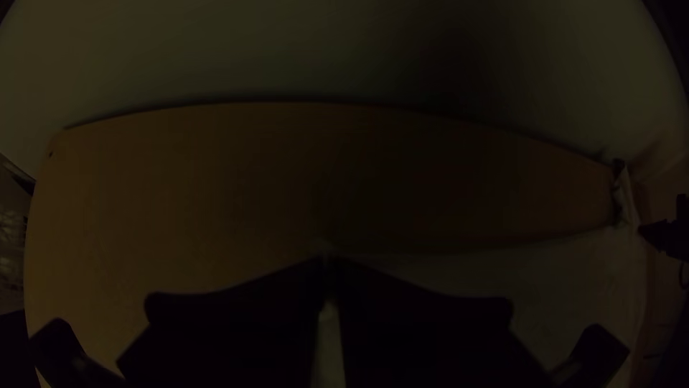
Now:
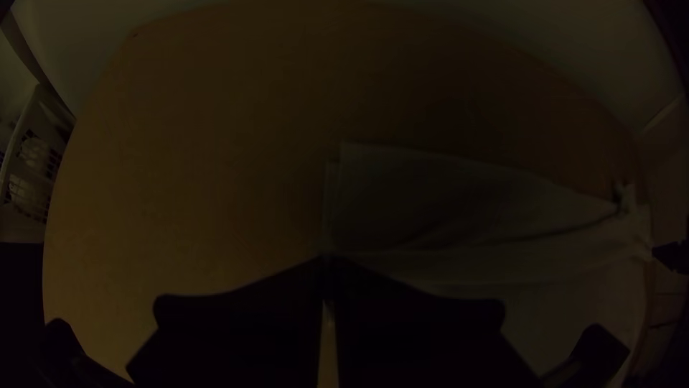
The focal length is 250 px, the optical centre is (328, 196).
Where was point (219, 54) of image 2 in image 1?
[120, 266]
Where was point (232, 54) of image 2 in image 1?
[135, 274]
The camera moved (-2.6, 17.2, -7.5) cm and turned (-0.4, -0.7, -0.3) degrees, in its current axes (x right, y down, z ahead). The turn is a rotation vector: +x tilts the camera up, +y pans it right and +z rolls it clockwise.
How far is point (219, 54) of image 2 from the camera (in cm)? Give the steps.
In image 1: (120, 266)
Lens distortion: too large to triangulate
Estimated depth ≈ 18.4 cm
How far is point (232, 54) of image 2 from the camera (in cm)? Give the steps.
In image 1: (135, 274)
Lens distortion: too large to triangulate
Estimated depth ≈ 18.4 cm
